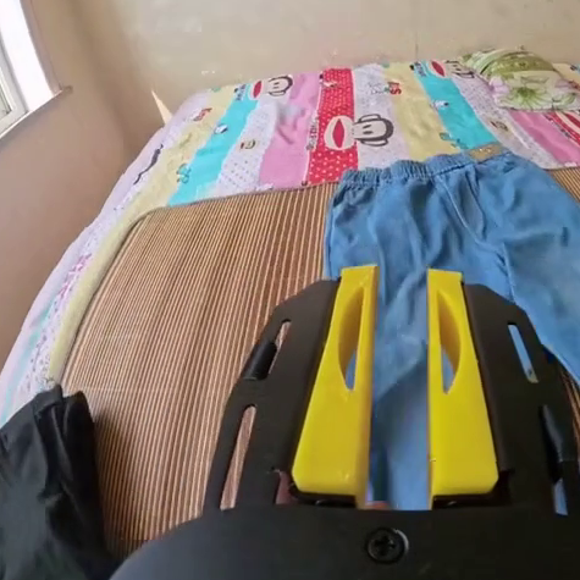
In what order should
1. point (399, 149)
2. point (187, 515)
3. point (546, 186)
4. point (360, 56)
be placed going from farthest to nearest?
point (360, 56)
point (399, 149)
point (546, 186)
point (187, 515)

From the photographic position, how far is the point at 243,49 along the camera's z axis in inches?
42.38

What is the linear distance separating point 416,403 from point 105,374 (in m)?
0.427

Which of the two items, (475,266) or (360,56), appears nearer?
(475,266)

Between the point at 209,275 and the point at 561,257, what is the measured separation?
52.1 cm

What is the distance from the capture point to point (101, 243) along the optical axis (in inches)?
28.17

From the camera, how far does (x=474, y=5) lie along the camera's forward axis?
79.0cm

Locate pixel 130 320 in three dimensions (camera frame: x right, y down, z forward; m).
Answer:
(-0.256, 0.048, 0.538)

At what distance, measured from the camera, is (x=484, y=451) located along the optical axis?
2.35 inches

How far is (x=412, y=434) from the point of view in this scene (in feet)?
0.995

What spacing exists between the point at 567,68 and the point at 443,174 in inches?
36.76

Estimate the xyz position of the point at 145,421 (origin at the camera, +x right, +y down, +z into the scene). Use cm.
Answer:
(-18.7, 15.9, 41.2)

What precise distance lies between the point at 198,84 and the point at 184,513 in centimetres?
134.5

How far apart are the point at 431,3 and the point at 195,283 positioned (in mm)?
1112

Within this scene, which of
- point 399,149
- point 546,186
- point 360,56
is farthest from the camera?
point 360,56

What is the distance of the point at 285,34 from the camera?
101.7 cm

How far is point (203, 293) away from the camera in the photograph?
0.527 meters

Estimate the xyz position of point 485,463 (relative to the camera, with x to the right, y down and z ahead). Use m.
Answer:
(0.037, 0.037, 0.058)

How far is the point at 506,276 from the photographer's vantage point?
36.3 cm

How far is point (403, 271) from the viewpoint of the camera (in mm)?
431

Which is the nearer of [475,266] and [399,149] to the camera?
[475,266]

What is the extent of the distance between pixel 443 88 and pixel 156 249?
0.858 m
